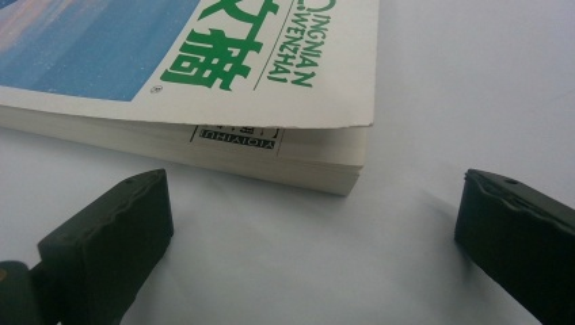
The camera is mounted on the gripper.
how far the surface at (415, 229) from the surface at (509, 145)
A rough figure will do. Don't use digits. Five centimetres.
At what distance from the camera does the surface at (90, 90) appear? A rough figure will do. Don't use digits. Ten centimetres.
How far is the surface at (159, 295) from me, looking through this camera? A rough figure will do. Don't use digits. Nine centimetres.
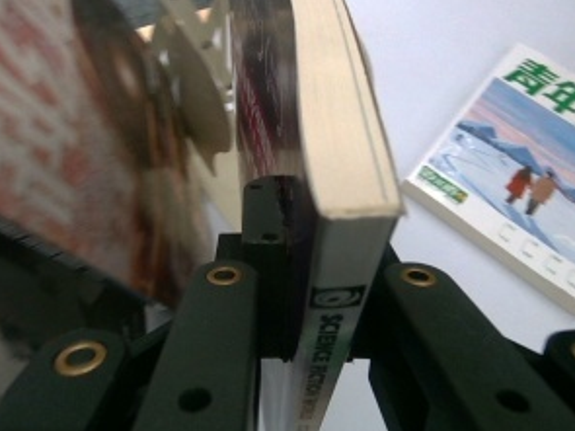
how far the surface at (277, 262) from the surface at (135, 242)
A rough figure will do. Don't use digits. Thirteen centimetres.
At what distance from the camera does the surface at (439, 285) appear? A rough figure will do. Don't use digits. Eight centimetres.
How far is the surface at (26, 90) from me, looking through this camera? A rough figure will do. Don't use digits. Fourteen centimetres.
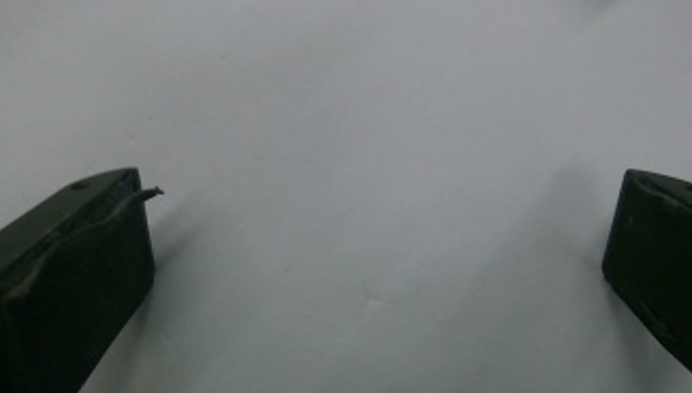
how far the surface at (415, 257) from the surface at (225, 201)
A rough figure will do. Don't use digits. Four centimetres.
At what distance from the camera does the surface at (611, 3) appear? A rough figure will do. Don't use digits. Twelve centimetres.
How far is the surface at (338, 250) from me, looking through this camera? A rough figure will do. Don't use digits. Ten centimetres.
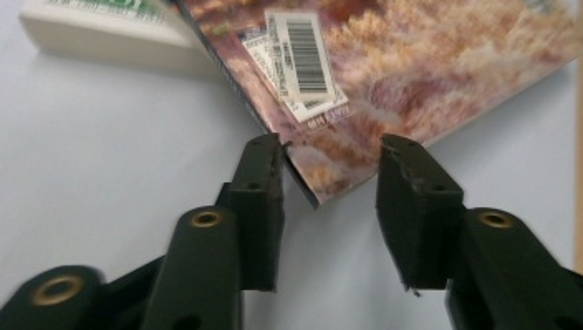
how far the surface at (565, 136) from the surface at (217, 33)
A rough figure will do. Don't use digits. Seventeen centimetres.
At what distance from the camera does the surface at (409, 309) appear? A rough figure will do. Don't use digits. Twelve centimetres.
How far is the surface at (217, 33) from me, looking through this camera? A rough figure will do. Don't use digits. Twelve centimetres.
